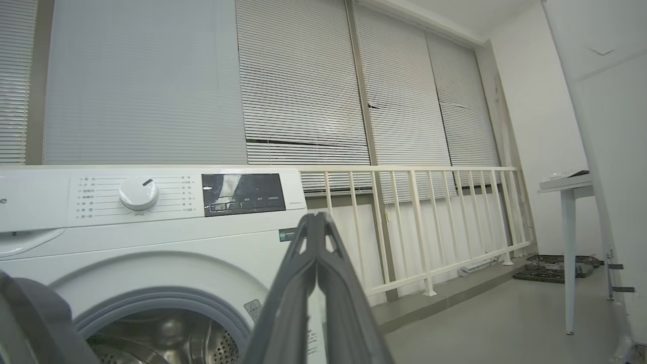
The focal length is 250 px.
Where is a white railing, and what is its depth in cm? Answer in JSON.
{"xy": [491, 234], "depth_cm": 202.1}
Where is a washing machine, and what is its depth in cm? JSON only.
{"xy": [153, 241], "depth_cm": 39.2}
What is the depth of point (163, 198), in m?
0.416
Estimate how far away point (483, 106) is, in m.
2.443
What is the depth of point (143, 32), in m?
1.212
